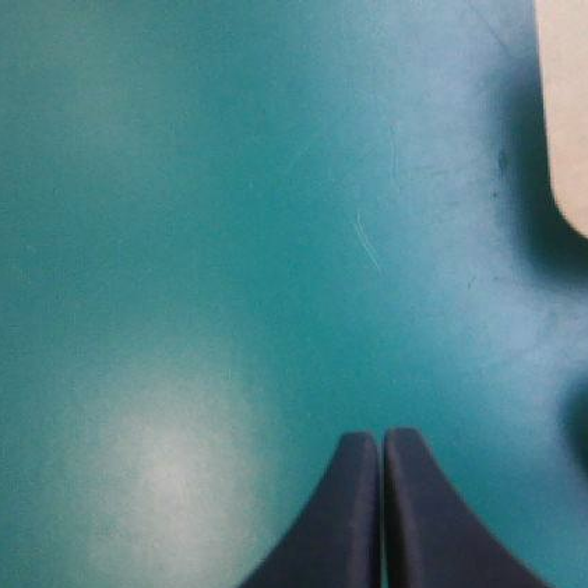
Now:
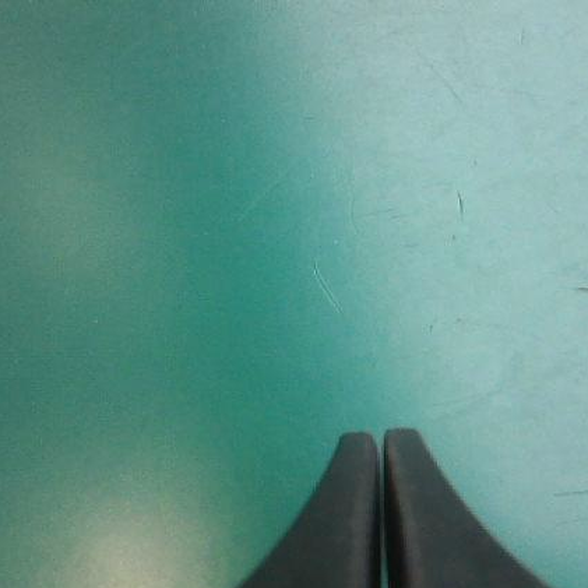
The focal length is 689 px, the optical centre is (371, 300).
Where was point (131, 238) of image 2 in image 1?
[178, 188]
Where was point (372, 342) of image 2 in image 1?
[411, 298]
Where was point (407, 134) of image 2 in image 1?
[451, 86]
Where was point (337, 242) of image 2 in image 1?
[379, 197]
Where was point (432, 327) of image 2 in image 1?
[470, 284]
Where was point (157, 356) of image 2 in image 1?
[205, 305]
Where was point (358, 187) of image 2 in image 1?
[401, 141]
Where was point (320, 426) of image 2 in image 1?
[360, 376]
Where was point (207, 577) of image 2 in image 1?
[255, 509]
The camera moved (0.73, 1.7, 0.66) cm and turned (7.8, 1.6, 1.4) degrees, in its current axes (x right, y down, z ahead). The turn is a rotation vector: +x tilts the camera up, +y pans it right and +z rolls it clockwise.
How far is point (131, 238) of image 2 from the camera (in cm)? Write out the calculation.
In image 1: (178, 188)
Lens distortion: small
Corrected for the turn = (178, 188) rotated by (-7.8, -1.6, -1.4) degrees = (158, 287)
Parallax in y = 287 − 238 = 49 px
Pixels from centre = 287 − 300 = -13 px
Depth = (focal length × move down − pixels from centre × move ahead) ÷ parallax = (689 × 1.7 − (-13) × 0.66) ÷ 49 = (1171.3 − (-8.58)) ÷ 49 = 1179.88 ÷ 49 = 24.1 cm
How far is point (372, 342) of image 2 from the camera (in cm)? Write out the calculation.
In image 1: (411, 298)
Lens distortion: small
Corrected for the turn = (411, 298) rotated by (-7.8, -1.6, -1.4) degrees = (393, 392)
Parallax in y = 392 − 342 = 50 px
Pixels from centre = 392 − 300 = 92 px
Depth = (focal length × move down − pixels from centre × move ahead) ÷ parallax = (689 × 1.7 − 92 × 0.66) ÷ 50 = (1171.3 − 60.72) ÷ 50 = 1110.58 ÷ 50 = 22.2 cm
